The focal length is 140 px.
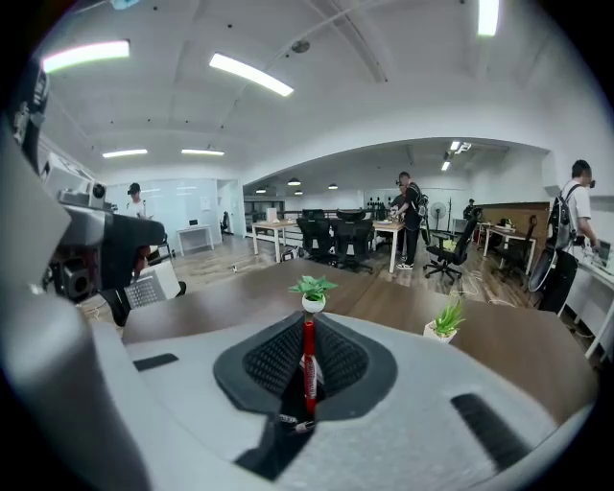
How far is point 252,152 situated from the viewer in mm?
4539

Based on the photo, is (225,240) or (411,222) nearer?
(411,222)

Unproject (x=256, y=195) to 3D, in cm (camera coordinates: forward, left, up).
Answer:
(544.3, 207.1, 185.3)

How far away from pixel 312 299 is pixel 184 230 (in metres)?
4.811

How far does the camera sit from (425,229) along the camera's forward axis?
2.120m

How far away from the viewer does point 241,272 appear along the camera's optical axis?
2.547m

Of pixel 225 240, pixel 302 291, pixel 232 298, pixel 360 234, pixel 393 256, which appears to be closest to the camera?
pixel 302 291

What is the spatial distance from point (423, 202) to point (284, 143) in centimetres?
359.1

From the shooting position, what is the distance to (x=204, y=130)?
3.298 metres

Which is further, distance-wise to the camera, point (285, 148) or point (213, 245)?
point (213, 245)

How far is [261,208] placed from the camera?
220.44 inches

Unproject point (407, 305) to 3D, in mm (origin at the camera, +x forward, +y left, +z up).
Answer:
(373, -302, -196)

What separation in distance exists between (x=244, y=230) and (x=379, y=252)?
16.086 feet

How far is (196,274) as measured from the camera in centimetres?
240.9

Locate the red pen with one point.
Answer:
(309,369)

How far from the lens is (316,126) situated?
2744 mm

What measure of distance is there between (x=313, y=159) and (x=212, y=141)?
394.1 centimetres

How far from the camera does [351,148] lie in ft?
7.873
